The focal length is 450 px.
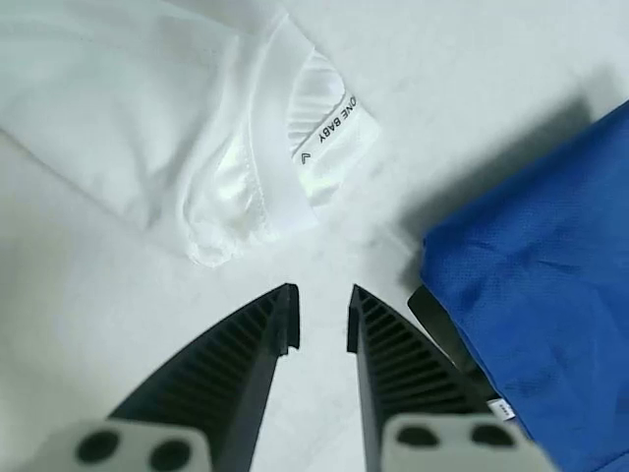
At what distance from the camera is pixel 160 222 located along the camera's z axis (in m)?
0.219

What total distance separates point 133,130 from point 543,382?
22.8 centimetres

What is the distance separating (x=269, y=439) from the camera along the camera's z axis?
0.825 ft

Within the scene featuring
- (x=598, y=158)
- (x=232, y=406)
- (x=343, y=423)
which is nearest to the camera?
(x=232, y=406)

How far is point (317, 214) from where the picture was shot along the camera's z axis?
22.6 cm

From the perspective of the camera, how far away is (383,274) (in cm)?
23.7

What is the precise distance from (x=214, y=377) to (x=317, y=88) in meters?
0.154

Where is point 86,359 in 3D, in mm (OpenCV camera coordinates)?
(-114, 66, 230)

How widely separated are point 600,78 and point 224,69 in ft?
0.612

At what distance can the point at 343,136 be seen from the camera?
0.714 feet

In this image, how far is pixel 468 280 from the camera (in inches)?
7.88

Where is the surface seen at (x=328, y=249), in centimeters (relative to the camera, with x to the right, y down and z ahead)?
(1.0, 1.0, 23.1)

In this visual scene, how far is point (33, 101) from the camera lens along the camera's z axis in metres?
0.200

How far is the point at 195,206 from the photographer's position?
21.8cm

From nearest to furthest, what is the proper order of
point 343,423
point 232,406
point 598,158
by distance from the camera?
1. point 232,406
2. point 598,158
3. point 343,423

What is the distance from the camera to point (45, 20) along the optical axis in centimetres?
19.2

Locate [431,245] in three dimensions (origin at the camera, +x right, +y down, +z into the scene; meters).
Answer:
(0.057, 0.007, 0.208)

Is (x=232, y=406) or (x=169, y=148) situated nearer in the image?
(x=232, y=406)

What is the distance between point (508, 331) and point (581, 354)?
0.043 meters

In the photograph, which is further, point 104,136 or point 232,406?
point 104,136

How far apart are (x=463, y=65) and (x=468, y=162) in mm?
47

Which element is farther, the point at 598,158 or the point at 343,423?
the point at 343,423

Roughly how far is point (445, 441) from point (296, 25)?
0.603 feet
